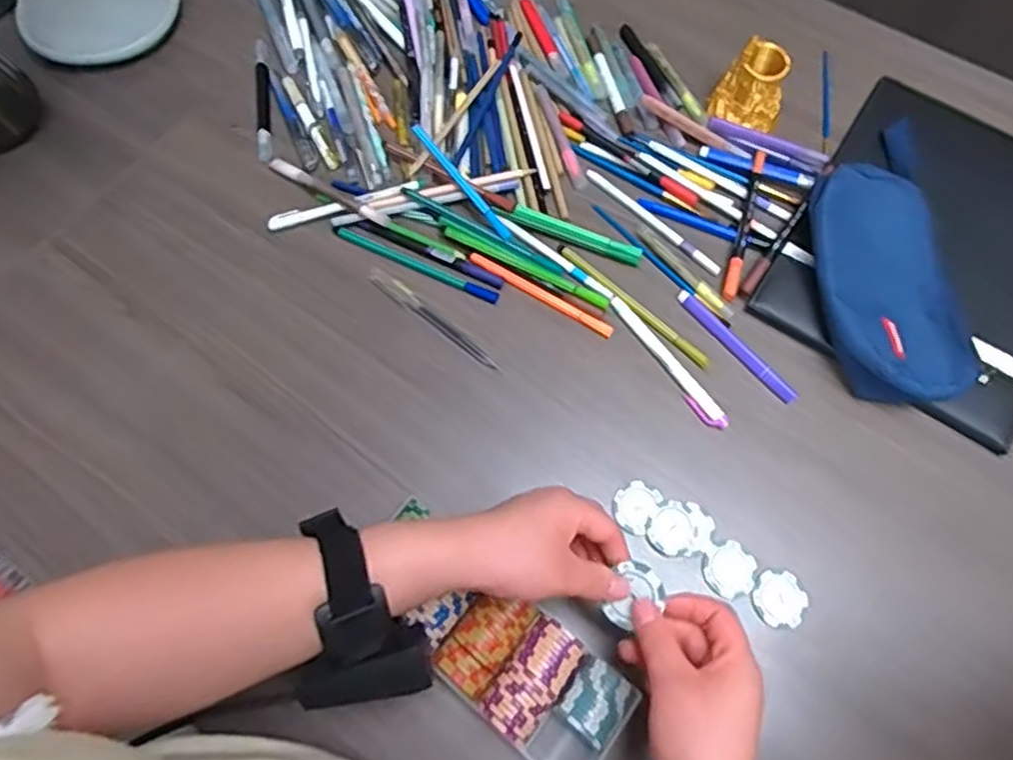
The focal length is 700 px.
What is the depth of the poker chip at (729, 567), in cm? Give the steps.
Edges: (729, 540), (729, 602)
Actual size across the view ≈ 4.6 cm
Size in pixels = 602 - 540 = 62 px
Distance from the camera = focal length · actual size / size in pixels = 700 · 4.6 / 62 = 51.9 cm
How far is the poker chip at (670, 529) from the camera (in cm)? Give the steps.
Edges: (670, 501), (670, 557)
Actual size across the view ≈ 4.2 cm
Size in pixels = 557 - 501 = 56 px
Distance from the camera = focal length · actual size / size in pixels = 700 · 4.2 / 56 = 52.5 cm
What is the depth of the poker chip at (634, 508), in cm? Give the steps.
Edges: (646, 485), (622, 529)
Actual size across the view ≈ 3.9 cm
Size in pixels = √((646 - 622)² + (529 - 485)²) = 50 px
Distance from the camera = focal length · actual size / size in pixels = 700 · 3.9 / 50 = 54.6 cm
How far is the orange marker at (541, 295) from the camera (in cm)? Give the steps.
Edges: (469, 254), (612, 333)
Actual size across the view ≈ 14.3 cm
Size in pixels = √((612 - 469)² + (333 - 254)²) = 163 px
Distance from the camera = focal length · actual size / size in pixels = 700 · 14.3 / 163 = 61.4 cm
